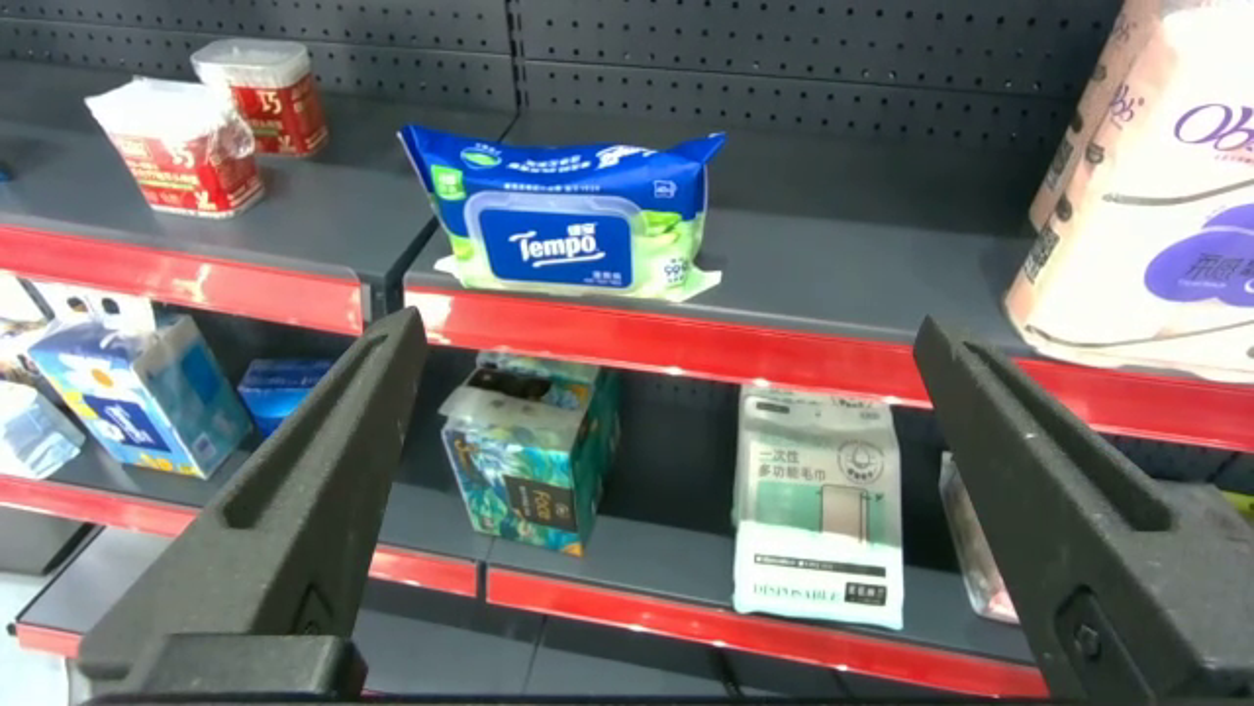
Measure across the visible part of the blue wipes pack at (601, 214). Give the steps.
Real size ~ 16.5 cm
Edge pixels: (435, 210), (704, 217)
Size in pixels = sqrt((704 - 435)**2 + (217 - 210)**2) = 269 px
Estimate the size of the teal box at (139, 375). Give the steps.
Real size ~ 20.1 cm
Edge pixels: (98, 324), (215, 469)
Size in pixels = sqrt((215 - 98)**2 + (469 - 324)**2) = 186 px
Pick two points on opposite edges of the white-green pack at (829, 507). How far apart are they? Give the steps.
Real size ~ 17.5 cm
Edge pixels: (733, 507), (900, 507)
Size in pixels = 900 - 733 = 167 px
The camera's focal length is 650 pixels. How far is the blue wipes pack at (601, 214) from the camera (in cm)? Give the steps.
Depth = focal length * real size / size in pixels = 650 * 16.5 / 269 = 39.9 cm
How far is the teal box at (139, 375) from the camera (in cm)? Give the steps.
Depth = focal length * real size / size in pixels = 650 * 20.1 / 186 = 70.2 cm
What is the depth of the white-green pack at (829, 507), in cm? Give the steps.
Depth = focal length * real size / size in pixels = 650 * 17.5 / 167 = 68.1 cm
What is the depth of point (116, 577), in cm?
109.6
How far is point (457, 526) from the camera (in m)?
0.736
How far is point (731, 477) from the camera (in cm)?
81.5
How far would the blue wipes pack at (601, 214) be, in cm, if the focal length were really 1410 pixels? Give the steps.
Depth = focal length * real size / size in pixels = 1410 * 16.5 / 269 = 86.5 cm
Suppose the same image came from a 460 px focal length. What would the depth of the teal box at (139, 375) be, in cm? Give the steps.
Depth = focal length * real size / size in pixels = 460 * 20.1 / 186 = 49.7 cm
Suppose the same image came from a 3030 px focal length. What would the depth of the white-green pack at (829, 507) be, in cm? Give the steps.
Depth = focal length * real size / size in pixels = 3030 * 17.5 / 167 = 317.5 cm
